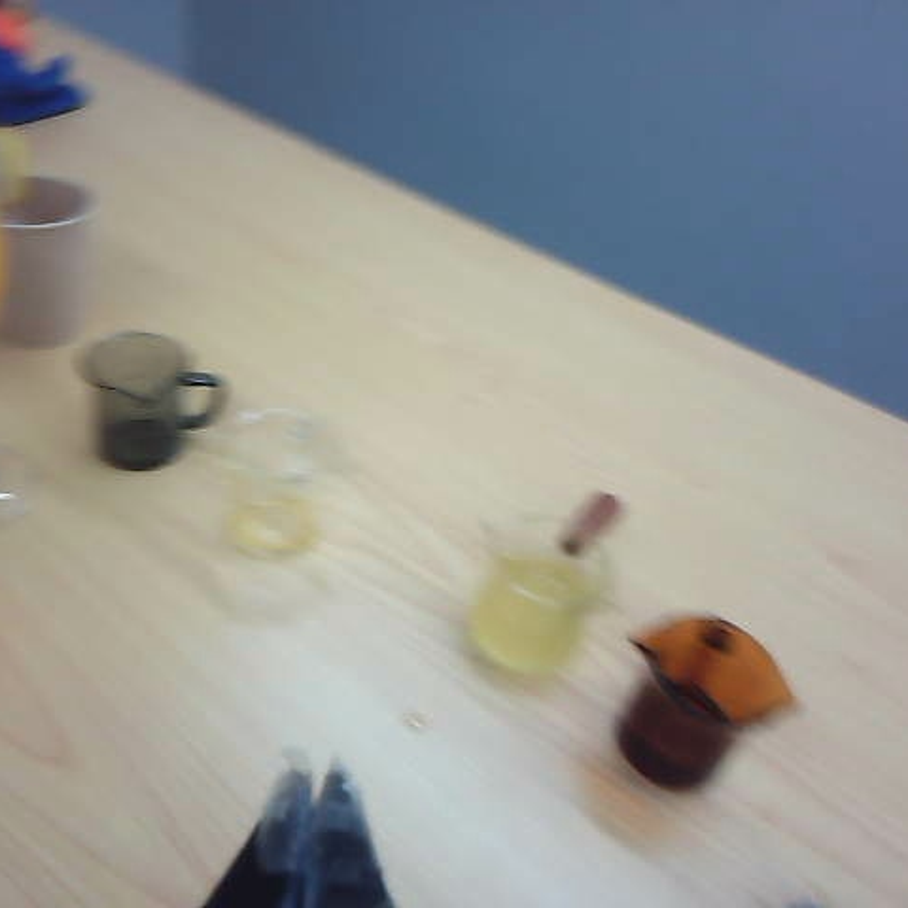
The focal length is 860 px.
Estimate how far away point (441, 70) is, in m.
1.972
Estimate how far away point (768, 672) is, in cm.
37.8
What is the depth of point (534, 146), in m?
1.892
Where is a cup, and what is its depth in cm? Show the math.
Pixel: (50, 222)
Edge pixels: (36, 347), (50, 179)
Apparent size = sqrt((50 - 36)**2 + (347 - 179)**2) = 169 px
True size ~ 10.9 cm
Distance = focal length * true size / apparent size = 860 * 10.9 / 169 = 55.5 cm
